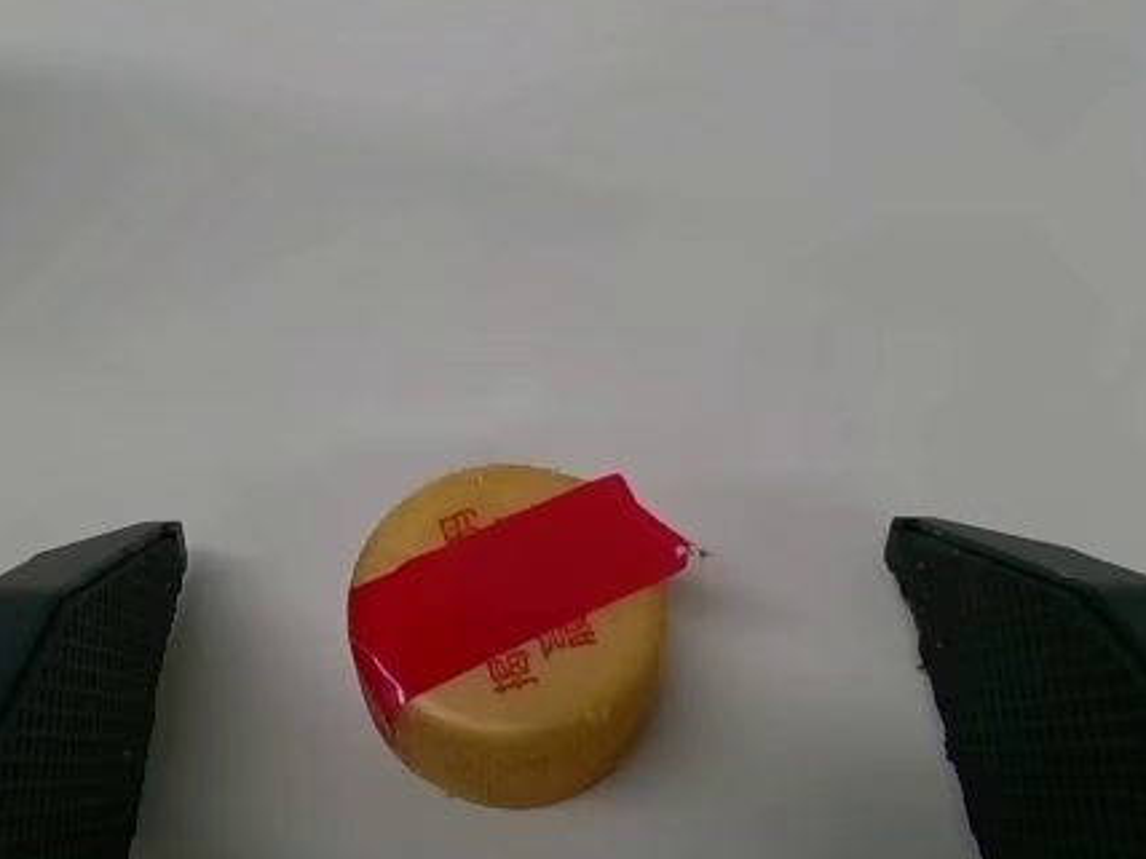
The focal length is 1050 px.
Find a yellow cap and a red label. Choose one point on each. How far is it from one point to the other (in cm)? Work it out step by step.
Yellow cap: at (542, 721), depth ~ 8.3 cm
Red label: at (518, 576), depth ~ 8.9 cm
Offset in the image plane ~ 1.1 cm
Depth offset = 8.9 - 8.3 = 0.6 cm
Straight-line distance = sqrt(offset in the image plane**2 + depth offset**2) = sqrt(1.1**2 + 0.6**2) = 1.3 cm
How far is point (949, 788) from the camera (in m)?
0.09
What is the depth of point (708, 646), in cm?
10.0
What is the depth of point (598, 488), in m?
0.09
